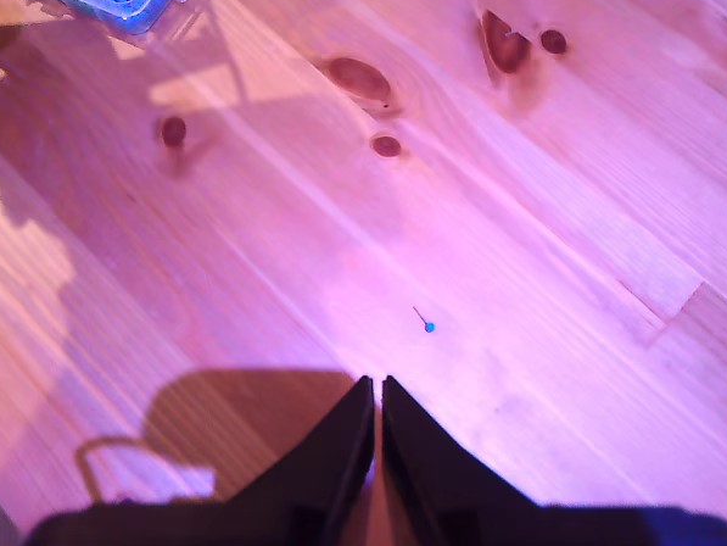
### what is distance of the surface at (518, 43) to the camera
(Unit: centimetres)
29.0

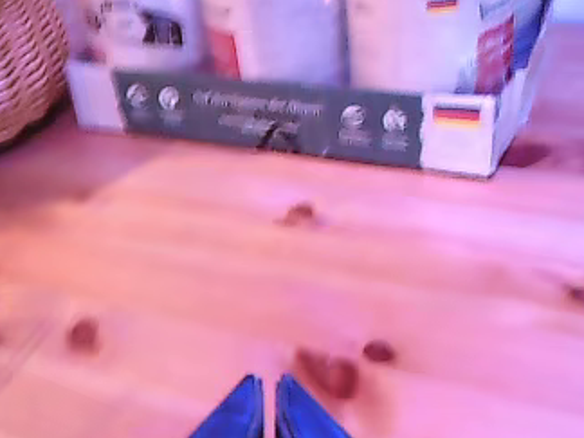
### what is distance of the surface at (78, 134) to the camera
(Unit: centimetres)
59.8

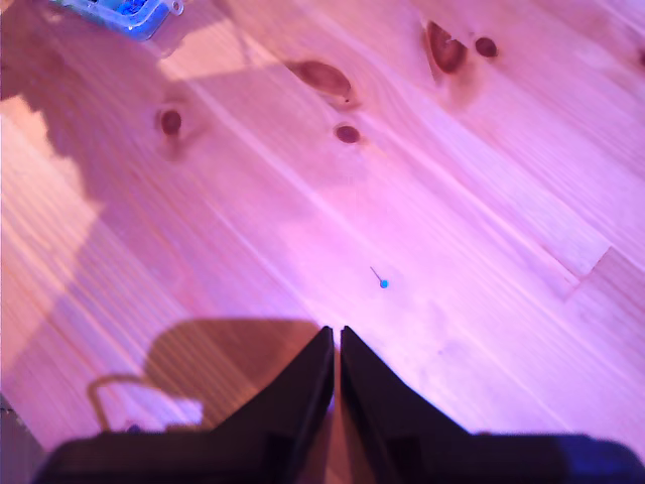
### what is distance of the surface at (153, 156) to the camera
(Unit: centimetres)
25.7

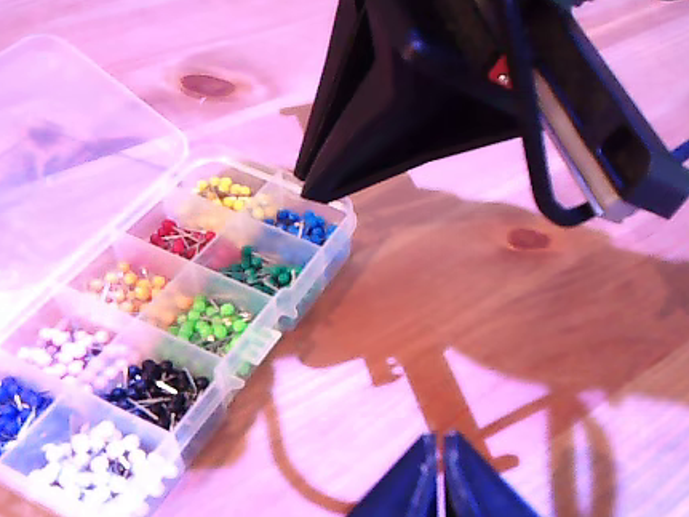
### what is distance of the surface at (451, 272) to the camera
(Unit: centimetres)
24.9

